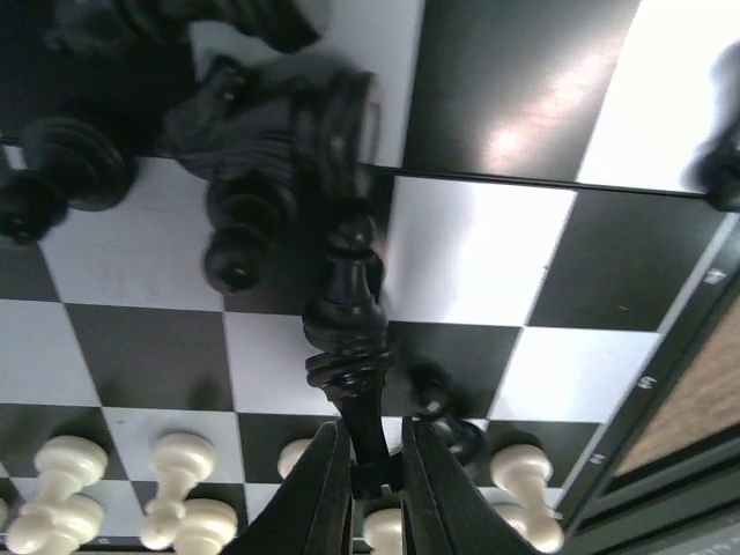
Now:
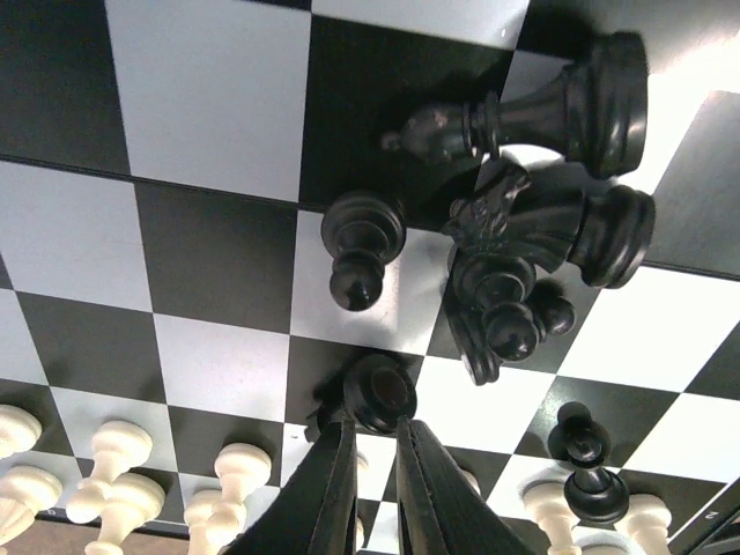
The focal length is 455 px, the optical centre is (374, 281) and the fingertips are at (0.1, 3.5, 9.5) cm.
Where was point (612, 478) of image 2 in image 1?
[466, 429]
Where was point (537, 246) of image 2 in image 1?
[259, 154]
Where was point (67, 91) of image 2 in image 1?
out of view
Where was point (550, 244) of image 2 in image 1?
[271, 149]
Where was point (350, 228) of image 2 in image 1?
[38, 155]
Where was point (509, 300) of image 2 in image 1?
[236, 222]
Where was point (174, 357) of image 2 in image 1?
out of view
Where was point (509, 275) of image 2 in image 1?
[250, 196]
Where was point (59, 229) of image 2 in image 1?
out of view
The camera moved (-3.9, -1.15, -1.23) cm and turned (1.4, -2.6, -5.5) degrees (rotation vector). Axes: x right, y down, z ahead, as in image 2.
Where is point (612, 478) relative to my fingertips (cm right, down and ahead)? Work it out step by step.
Same point in image 1: (466, 429)
Lens distortion: small
With the camera's turn undone = (466, 429) rotated by (-1.4, 2.6, 5.5) degrees = (473, 452)
Shift in x = 473 - 612 = -139 px
Pixels from centre = 473 - 374 = 99 px
Depth = (focal length × move right - pixels from centre × move ahead) / shift = (455 × (-3.9) - 99 × (-1.23)) / (-139) = (-1774.5 - (-121.77)) / (-139) = -1652.73 / (-139) = 11.9 cm
Right of the camera = (x - centre x) × depth / focal length = (612 - 374) × 11.9 / 455 = 6.2 cm
Down from the camera = (y - centre y) × depth / focal length = (478 - 281) × 11.9 / 455 = 5.2 cm
Offset = (right, down, depth) - fingertips = (6.2, 5.2, 11.9) - (0.1, 3.5, 9.5) = (6.1, 1.7, 2.4) cm
Between the fingers? no
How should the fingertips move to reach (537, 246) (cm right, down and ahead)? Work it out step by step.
Same point in image 1: (259, 154)
Lens distortion: small
With the camera's turn undone = (259, 154) rotated by (-1.4, 2.6, 5.5) degrees = (293, 158)
Shift in x = 293 - 537 = -244 px
Pixels from centre = 293 - 374 = -81 px
Depth = (focal length × move right - pixels from centre × move ahead) / shift = (455 × (-3.9) - (-81) × (-1.23)) / (-244) = (-1774.5 - 99.63) / (-244) = -1874.13 / (-244) = 7.7 cm
Right of the camera = (x - centre x) × depth / focal length = (537 - 374) × 7.7 / 455 = 2.8 cm
Down from the camera = (y - centre y) × depth / focal length = (246 - 281) × 7.7 / 455 = -0.6 cm
Offset = (right, down, depth) - fingertips = (2.8, -0.6, 7.7) - (0.1, 3.5, 9.5) = (2.7, -4.1, -1.8) cm
Between the fingers? no
